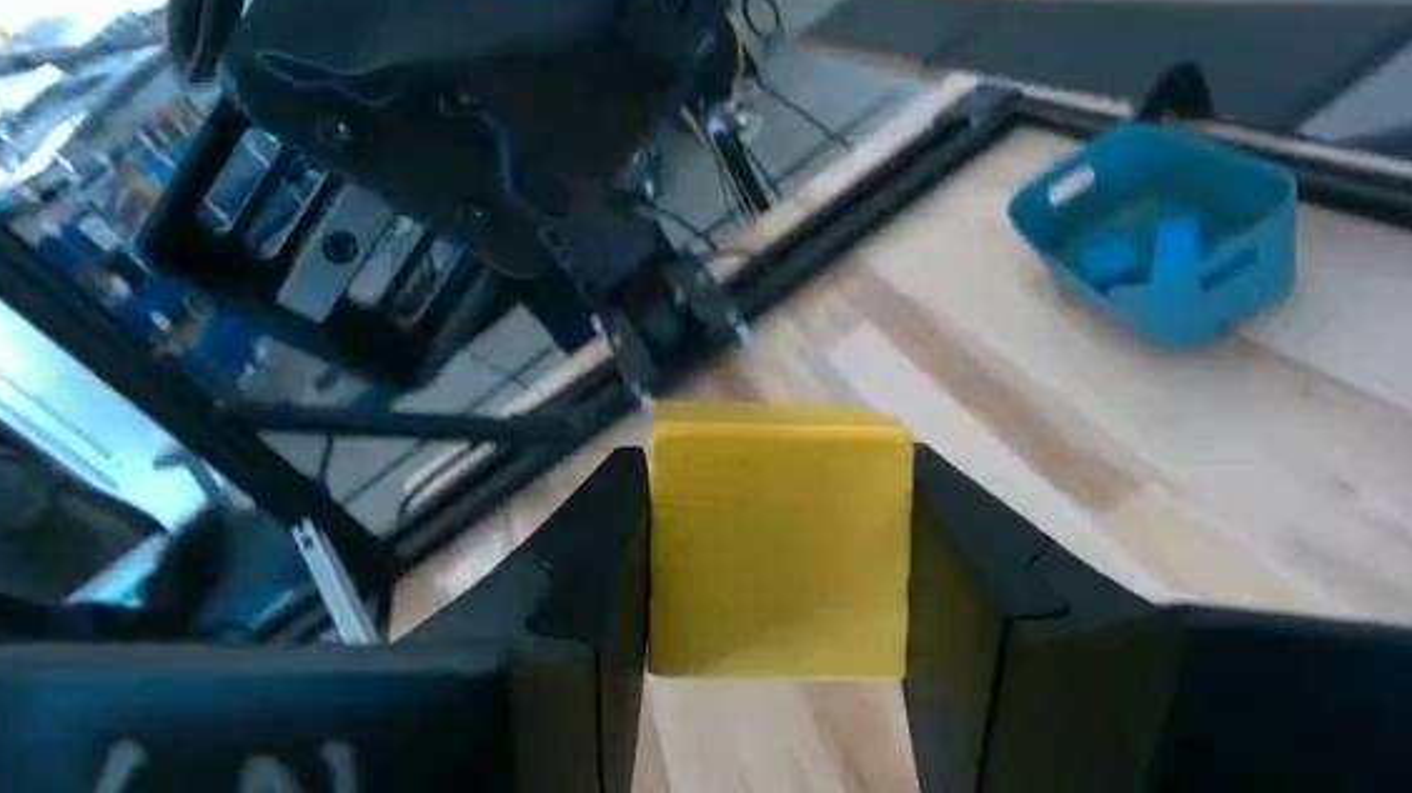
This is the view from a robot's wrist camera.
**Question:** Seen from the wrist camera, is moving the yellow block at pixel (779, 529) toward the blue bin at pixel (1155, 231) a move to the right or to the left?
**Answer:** Right

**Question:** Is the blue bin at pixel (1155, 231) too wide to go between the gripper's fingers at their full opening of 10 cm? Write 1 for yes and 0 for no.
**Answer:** 1

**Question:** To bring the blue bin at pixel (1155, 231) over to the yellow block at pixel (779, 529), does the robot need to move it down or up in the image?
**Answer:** Down

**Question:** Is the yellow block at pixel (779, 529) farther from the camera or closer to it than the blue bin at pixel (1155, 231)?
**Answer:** Closer

